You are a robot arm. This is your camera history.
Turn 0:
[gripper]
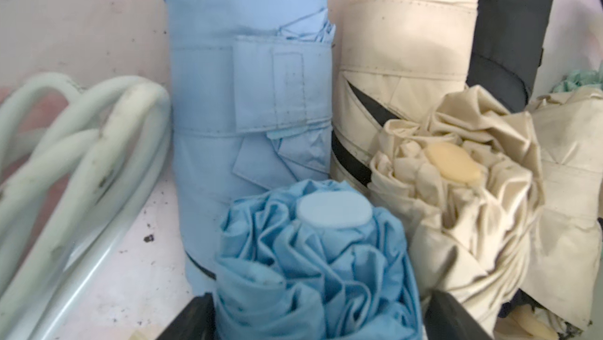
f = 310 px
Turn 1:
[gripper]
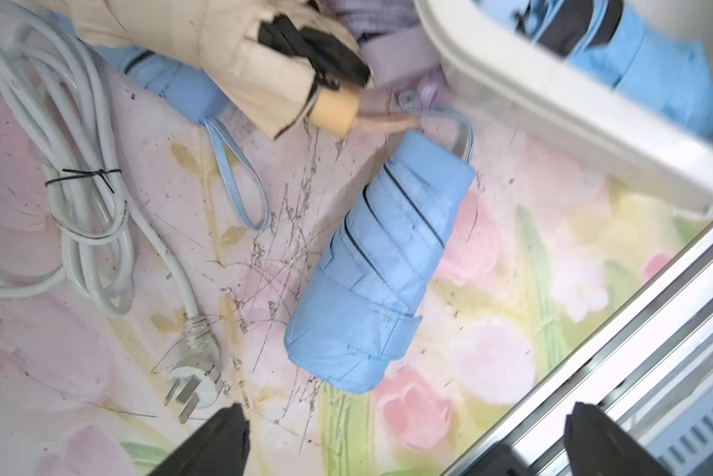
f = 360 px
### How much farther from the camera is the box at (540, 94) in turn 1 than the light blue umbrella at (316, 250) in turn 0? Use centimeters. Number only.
3.5

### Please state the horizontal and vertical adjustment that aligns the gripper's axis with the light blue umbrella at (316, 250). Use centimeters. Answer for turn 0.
left: 0.1, up: 3.0

